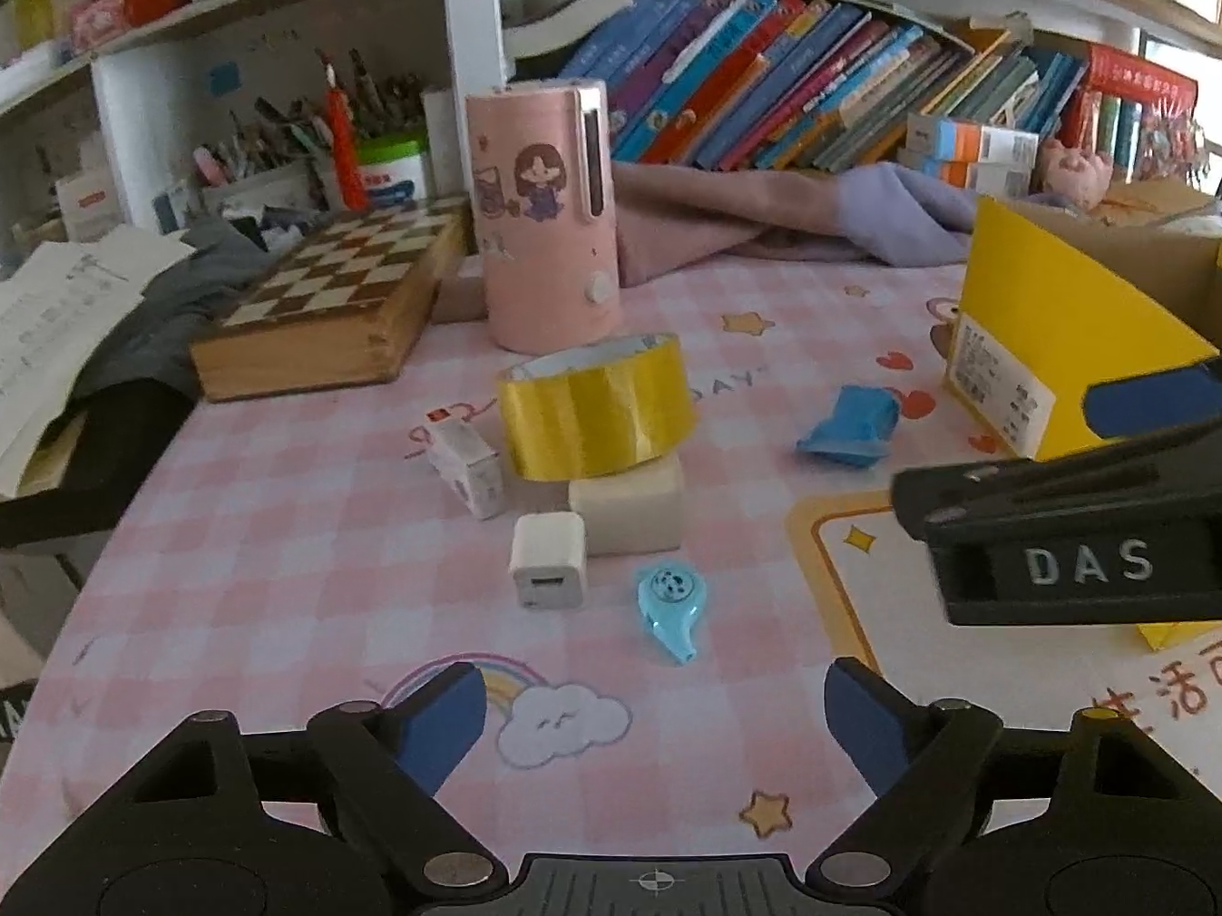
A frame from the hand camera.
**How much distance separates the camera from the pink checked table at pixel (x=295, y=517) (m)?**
about 0.292 meters

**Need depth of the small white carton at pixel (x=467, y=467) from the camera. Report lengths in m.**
about 0.272 meters

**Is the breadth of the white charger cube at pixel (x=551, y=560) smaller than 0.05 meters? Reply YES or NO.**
YES

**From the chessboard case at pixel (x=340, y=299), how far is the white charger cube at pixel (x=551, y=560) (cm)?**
about 25.3 centimeters

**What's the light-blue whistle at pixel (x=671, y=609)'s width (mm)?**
about 22 millimeters

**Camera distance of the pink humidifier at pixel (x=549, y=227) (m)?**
about 0.347 meters

